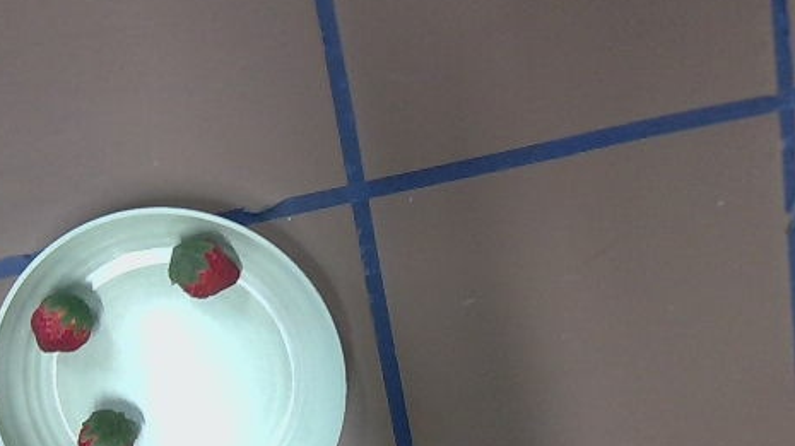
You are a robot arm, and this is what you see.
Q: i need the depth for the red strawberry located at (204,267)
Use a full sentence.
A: The camera sees the red strawberry located at (204,267) at a depth of 42.1cm.
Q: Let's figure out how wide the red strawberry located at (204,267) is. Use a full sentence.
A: In reality, the red strawberry located at (204,267) is 3.8cm wide.
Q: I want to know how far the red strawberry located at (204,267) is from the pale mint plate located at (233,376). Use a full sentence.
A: The red strawberry located at (204,267) and the pale mint plate located at (233,376) are 7.1cm apart.
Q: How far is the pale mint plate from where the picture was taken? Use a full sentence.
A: From where the picture was taken, the pale mint plate is about 45.9cm away.
